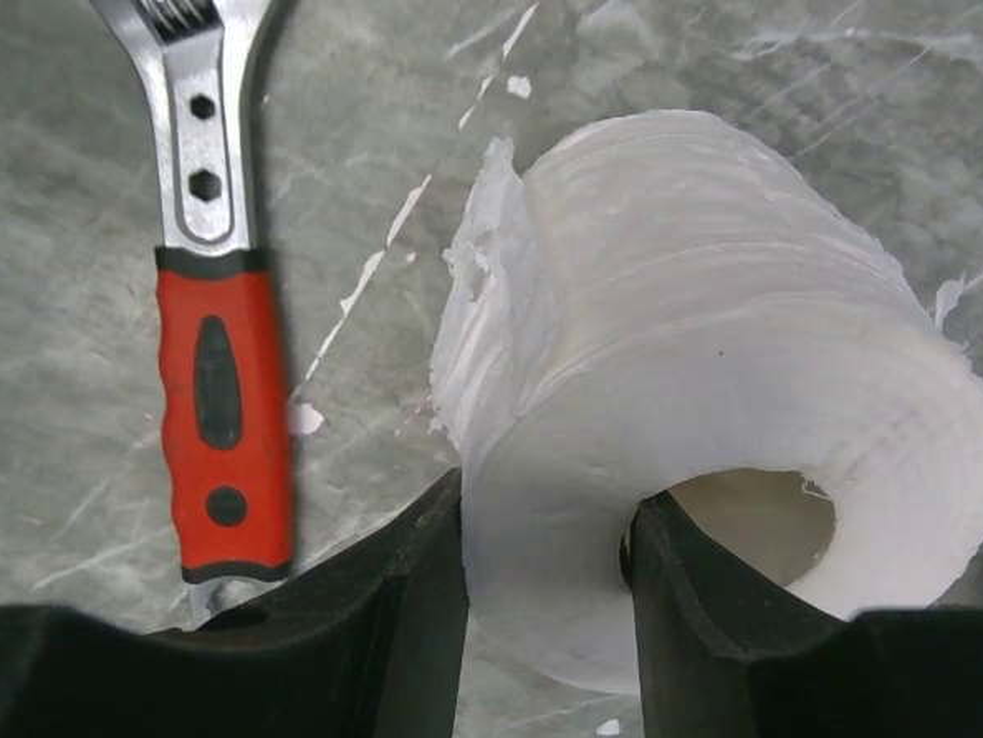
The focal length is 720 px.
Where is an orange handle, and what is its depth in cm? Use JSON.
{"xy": [227, 445], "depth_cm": 21.8}
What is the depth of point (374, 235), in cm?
22.1
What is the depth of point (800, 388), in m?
0.110
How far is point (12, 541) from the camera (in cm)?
23.3
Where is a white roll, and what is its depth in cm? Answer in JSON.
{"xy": [690, 335], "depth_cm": 10.4}
